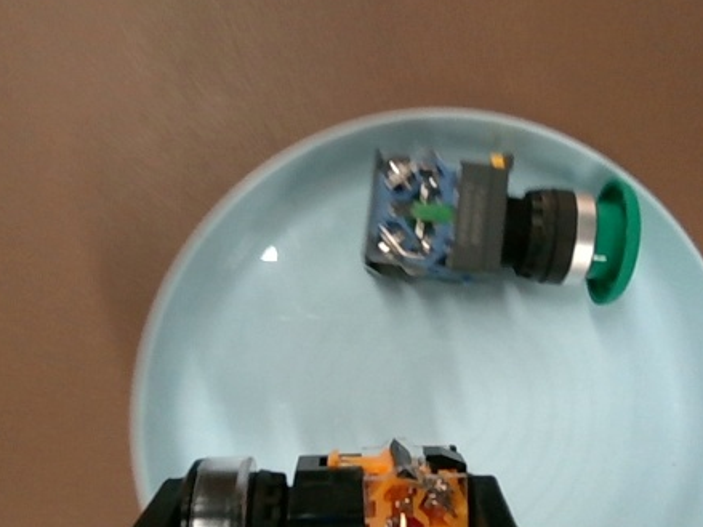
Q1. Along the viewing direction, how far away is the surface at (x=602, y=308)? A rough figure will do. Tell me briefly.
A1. Roughly 202mm.

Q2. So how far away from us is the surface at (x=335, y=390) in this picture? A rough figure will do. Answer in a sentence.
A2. Its depth is about 200mm.

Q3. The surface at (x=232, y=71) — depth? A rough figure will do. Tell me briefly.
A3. Roughly 213mm from the viewpoint.

